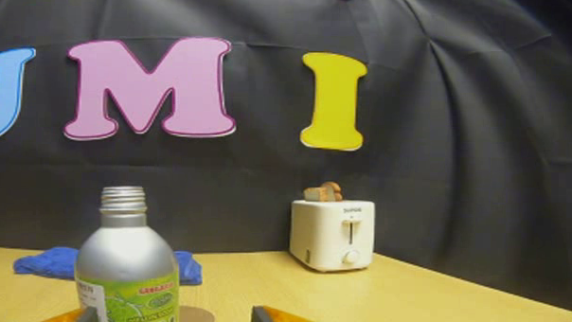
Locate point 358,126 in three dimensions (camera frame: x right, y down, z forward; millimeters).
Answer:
(188, -100, 750)

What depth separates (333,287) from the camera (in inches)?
18.54

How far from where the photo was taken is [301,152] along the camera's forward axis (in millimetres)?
711

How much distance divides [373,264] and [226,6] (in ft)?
2.463

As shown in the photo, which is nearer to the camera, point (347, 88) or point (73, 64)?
point (73, 64)

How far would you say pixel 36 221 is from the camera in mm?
491

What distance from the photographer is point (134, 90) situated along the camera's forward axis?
22.27 inches

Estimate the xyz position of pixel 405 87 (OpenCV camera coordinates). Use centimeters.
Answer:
(36.4, -24.2, 81.2)

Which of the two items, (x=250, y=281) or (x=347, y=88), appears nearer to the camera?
(x=250, y=281)

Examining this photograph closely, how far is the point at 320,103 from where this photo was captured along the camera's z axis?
0.713 metres

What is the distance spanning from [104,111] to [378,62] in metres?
0.713

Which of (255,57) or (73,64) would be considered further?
(255,57)

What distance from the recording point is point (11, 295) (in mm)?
257

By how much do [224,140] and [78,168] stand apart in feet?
1.085

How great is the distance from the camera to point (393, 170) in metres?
0.790

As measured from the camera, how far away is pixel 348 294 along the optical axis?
0.437 meters

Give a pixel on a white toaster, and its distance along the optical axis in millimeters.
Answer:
(331, 233), 544 millimeters

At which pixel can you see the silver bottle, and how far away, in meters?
(130, 295), 0.138 meters

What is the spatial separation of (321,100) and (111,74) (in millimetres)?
479
